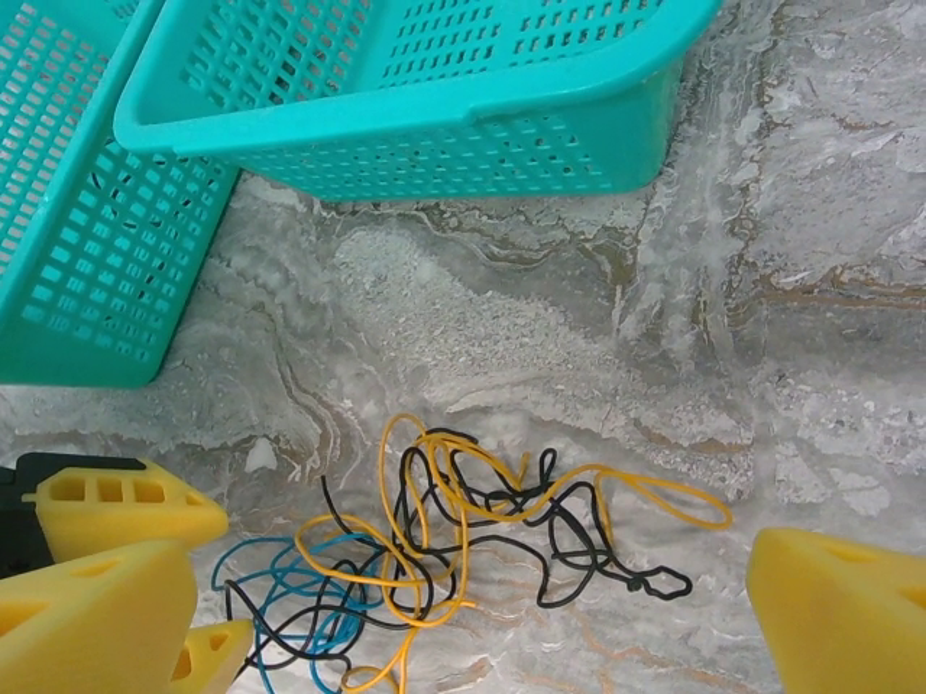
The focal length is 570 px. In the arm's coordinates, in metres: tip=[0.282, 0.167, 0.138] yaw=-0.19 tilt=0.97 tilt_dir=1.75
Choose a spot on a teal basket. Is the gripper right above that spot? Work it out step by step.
Teal basket: at (345, 100)
Going straight down, the gripper lands at: (639, 582)
Error right in the picture ≈ -0.048 m
Error up in the picture ≈ 0.144 m
Picture right, in the arm's axes = (cos(yaw), sin(yaw)) = (cos(-0.19), sin(-0.19)) = (0.982, -0.189)
Picture up, in the arm's axes = (-sin(yaw), cos(yaw)) = (0.189, 0.982)
Move = error right × picture right + error up × picture up = -0.048 × (0.982, -0.189) + 0.144 × (0.189, 0.982) = (-0.020, 0.150) m
Target = tip + move = (0.282, 0.167) + (-0.020, 0.150) = (0.262, 0.317) m
Length of the move = √((-0.020)² + 0.150²) = 0.151 m
Lined up (within 0.02 m)? 0.151 ≥ 0.02, so no
